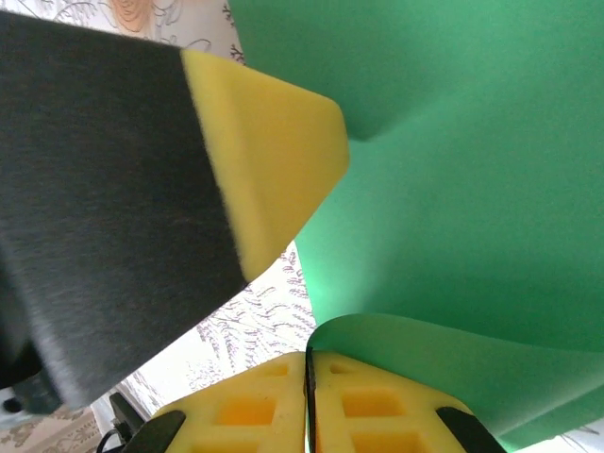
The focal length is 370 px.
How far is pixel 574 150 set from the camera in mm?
61

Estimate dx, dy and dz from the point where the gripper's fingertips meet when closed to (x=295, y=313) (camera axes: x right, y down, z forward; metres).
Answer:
(-0.004, -0.005, 0.037)

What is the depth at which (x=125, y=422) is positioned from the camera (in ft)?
1.27

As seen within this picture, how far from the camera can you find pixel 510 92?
6.5 cm

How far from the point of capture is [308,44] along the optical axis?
0.09 m

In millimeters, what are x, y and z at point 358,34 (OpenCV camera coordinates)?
(12, -42, 81)

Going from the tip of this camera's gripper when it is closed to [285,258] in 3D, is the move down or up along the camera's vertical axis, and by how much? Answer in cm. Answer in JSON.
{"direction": "up", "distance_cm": 2.5}

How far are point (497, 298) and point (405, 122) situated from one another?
0.04 meters

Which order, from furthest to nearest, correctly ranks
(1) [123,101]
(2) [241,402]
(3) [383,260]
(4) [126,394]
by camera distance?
(4) [126,394] > (3) [383,260] > (2) [241,402] > (1) [123,101]

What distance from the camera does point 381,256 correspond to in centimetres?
9.6

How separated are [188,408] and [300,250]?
0.06 metres

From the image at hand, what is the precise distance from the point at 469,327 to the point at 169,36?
13.2cm

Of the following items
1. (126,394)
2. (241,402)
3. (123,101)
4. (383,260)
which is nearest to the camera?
(123,101)

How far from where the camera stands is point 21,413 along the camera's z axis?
6.0 cm

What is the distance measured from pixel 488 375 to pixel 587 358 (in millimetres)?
19

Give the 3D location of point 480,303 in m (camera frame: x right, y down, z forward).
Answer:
(0.039, 0.017, 0.081)

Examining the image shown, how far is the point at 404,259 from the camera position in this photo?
0.09 m

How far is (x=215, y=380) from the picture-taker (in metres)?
0.20

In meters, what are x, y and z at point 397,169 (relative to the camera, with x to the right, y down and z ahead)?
(0.021, -0.013, 0.085)

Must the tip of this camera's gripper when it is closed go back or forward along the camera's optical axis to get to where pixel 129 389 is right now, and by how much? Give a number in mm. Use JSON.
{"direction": "forward", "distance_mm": 270}

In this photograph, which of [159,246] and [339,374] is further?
[339,374]

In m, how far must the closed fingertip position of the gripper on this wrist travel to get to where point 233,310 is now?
0.07

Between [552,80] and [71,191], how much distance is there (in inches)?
2.97

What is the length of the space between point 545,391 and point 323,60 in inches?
3.31

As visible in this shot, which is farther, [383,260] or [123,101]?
[383,260]

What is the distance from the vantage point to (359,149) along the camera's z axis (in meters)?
0.09

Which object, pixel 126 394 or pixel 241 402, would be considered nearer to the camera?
pixel 241 402
